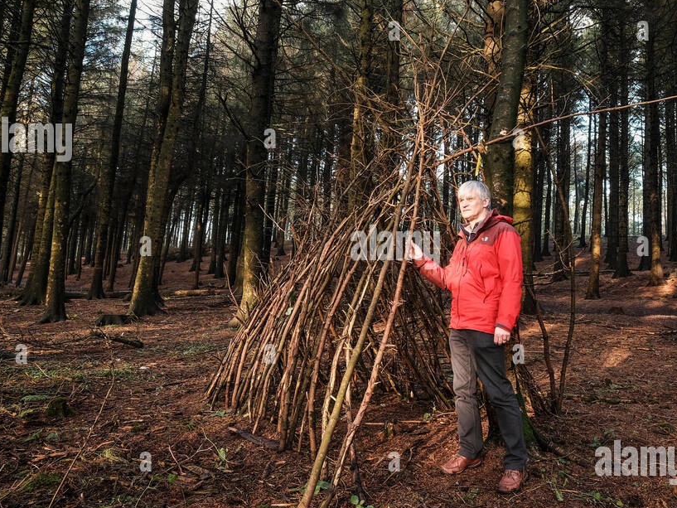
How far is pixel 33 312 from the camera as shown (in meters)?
11.2

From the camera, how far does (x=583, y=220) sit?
27.1 meters

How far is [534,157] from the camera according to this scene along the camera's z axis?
8722 millimetres

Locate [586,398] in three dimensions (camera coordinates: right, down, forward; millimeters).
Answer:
(2511, 1458, 4238)

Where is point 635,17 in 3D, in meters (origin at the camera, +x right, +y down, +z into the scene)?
(6.97, -5.49, 10.24)

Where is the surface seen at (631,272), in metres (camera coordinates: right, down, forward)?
(10.77, 0.66, 15.51)

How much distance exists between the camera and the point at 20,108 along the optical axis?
1834 centimetres

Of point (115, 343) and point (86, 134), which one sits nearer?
point (115, 343)

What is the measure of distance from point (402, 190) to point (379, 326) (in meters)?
1.79

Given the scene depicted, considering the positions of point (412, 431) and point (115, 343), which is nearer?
point (412, 431)

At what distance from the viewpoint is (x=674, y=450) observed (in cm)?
296

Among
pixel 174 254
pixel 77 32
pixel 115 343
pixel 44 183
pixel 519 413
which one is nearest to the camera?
pixel 519 413

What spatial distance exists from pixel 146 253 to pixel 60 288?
164 centimetres

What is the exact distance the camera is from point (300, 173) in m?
5.66

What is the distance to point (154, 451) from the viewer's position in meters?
3.29

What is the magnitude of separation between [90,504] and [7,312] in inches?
411

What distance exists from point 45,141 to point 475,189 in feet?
46.2

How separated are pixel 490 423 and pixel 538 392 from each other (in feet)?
2.19

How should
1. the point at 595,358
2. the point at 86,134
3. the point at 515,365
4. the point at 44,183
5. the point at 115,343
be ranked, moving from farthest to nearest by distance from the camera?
the point at 86,134 > the point at 44,183 > the point at 115,343 > the point at 595,358 > the point at 515,365

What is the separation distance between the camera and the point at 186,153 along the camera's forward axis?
18589 millimetres

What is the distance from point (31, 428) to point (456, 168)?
12.8 feet

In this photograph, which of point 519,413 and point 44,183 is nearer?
point 519,413

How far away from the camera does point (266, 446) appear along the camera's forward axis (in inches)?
132
